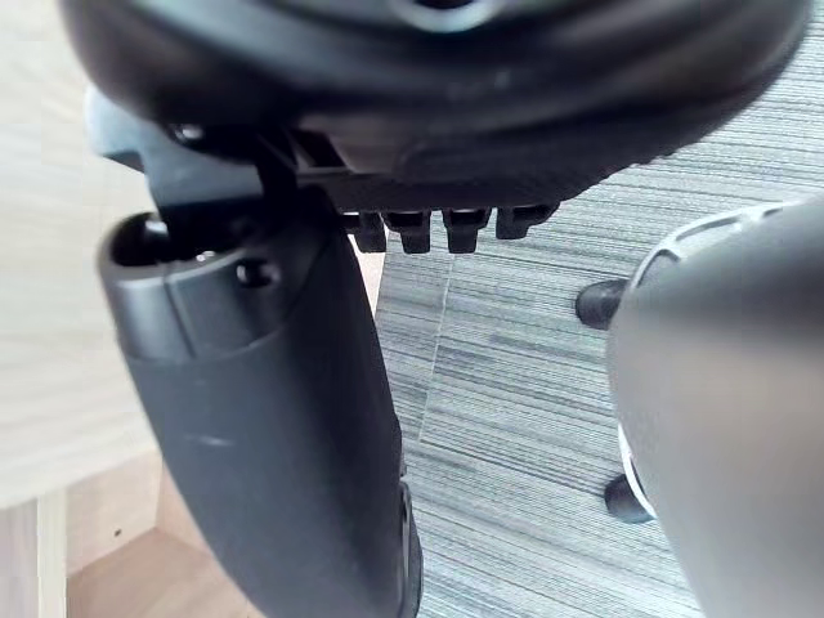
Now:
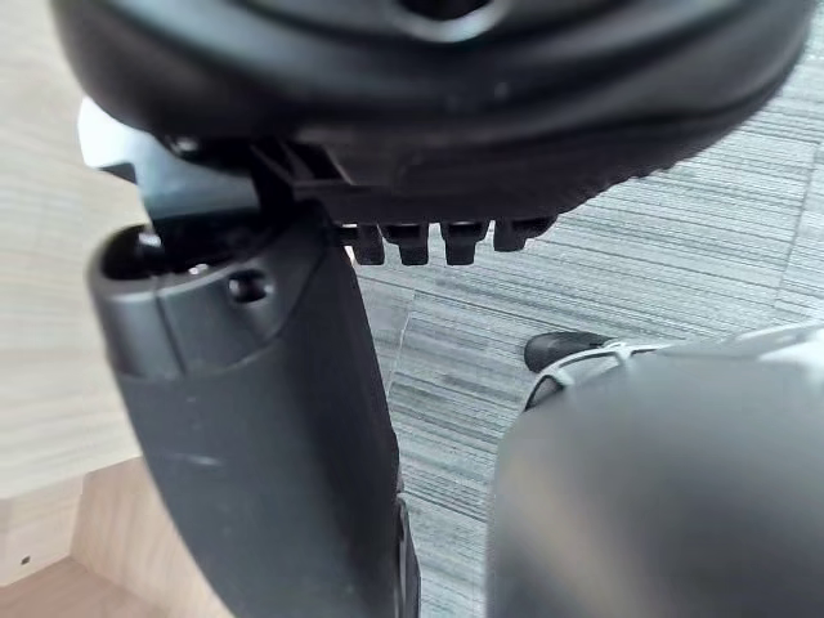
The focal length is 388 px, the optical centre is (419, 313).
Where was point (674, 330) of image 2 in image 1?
hidden
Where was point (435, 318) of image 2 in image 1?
[477, 277]
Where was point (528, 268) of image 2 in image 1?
[575, 214]
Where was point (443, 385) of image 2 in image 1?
[490, 345]
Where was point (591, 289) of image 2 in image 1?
[647, 230]
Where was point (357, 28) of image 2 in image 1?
on the gripper
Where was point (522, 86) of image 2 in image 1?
on the gripper
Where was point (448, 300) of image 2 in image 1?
[490, 257]
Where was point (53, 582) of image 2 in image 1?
[141, 550]
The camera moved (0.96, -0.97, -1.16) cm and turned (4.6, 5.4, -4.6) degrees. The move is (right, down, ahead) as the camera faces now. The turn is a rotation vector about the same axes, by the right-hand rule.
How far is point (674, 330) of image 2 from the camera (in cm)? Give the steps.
Match in image 1: hidden, so can't triangulate
Depth by eye: about 53.8 cm
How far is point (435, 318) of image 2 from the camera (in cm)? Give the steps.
Match in image 1: (477, 277)
Lens distortion: small
Without the rotation = (477, 277) rotated by (-4.6, -5.4, 4.6) degrees = (441, 312)
Disparity in x = 441 - 435 = 6 px, too small to triangulate
Depth by eye: about 61.5 cm
